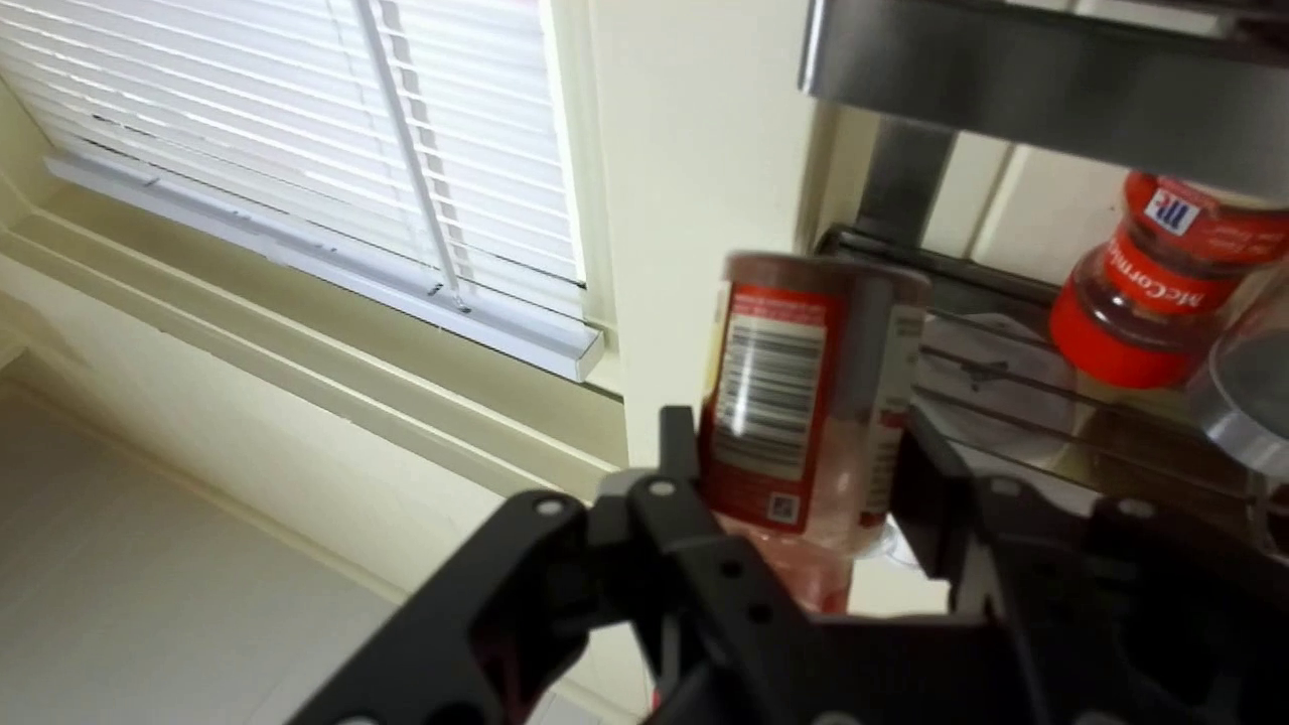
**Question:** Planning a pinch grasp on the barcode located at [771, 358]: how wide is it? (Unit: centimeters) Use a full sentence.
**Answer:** The true width of the barcode located at [771, 358] is 2.0 cm.

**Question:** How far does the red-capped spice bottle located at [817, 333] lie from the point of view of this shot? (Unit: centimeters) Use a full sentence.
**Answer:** Looking through the camera, the red-capped spice bottle located at [817, 333] is about 14.3 cm away.

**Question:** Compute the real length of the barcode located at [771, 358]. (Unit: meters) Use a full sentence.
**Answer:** The longest visible dimension of the barcode located at [771, 358] is 0.031 m.

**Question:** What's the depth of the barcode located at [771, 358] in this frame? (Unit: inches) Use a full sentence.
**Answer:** The range from the camera to the barcode located at [771, 358] is 5.8 in.

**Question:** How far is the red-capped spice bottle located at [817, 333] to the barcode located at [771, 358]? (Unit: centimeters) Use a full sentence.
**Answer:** A string stretched from the red-capped spice bottle located at [817, 333] to the barcode located at [771, 358] would measure 1.0 cm.

